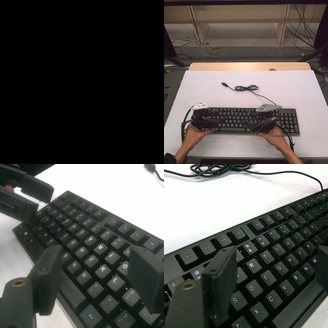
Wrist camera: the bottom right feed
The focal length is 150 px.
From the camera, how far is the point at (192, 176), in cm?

23.9 centimeters

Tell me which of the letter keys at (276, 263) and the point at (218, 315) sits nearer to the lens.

the point at (218, 315)

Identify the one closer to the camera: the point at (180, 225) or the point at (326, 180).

the point at (180, 225)

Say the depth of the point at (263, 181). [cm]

28.3 centimeters

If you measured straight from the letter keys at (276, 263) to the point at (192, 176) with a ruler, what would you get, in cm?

18.7 centimeters

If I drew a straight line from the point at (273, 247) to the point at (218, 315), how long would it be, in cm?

11.2 centimeters

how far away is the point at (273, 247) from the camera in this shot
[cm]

17.1 centimeters

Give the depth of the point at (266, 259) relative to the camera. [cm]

16.0 centimeters

